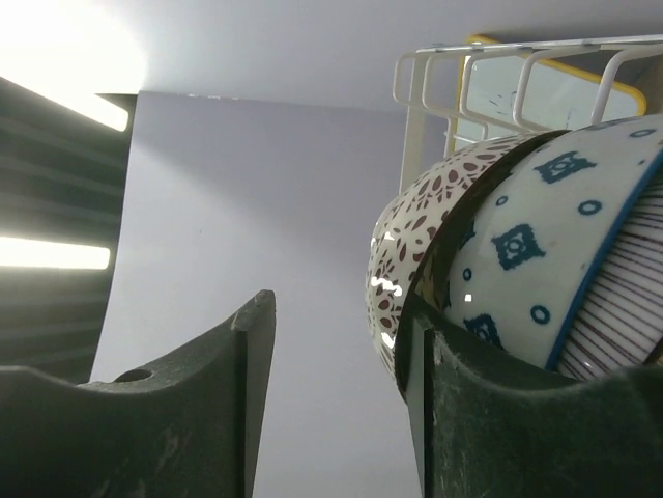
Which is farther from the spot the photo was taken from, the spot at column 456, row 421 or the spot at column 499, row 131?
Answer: spot at column 499, row 131
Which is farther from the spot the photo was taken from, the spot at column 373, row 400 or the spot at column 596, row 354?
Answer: spot at column 373, row 400
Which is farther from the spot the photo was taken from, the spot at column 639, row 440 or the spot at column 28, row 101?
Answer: spot at column 28, row 101
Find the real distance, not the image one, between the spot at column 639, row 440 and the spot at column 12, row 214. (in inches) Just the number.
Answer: 92.4
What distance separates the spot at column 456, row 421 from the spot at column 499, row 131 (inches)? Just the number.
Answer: 8.3
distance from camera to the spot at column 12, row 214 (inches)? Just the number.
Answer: 71.8
